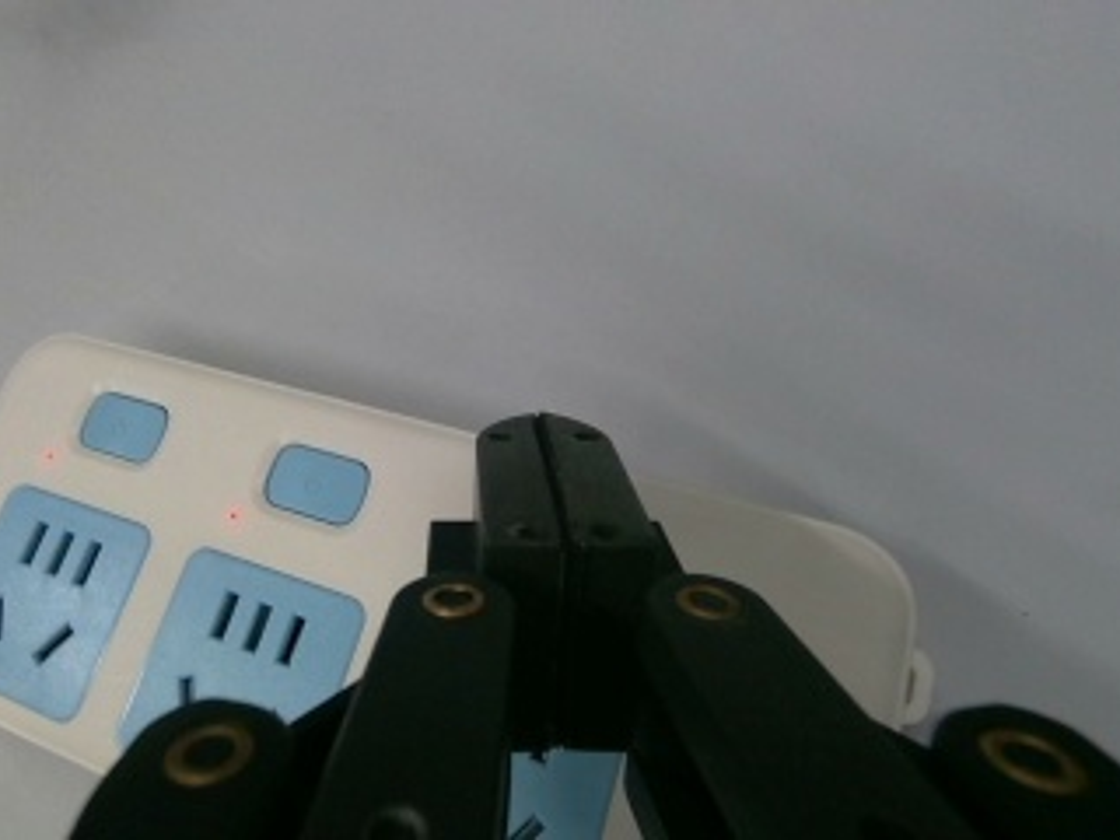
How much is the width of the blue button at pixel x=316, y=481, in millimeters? Best guess: 11 mm.
